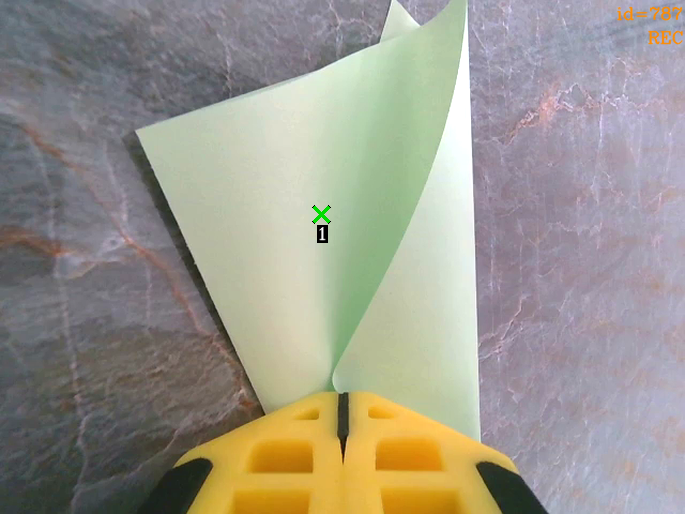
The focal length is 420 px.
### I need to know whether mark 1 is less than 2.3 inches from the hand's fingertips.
Yep.

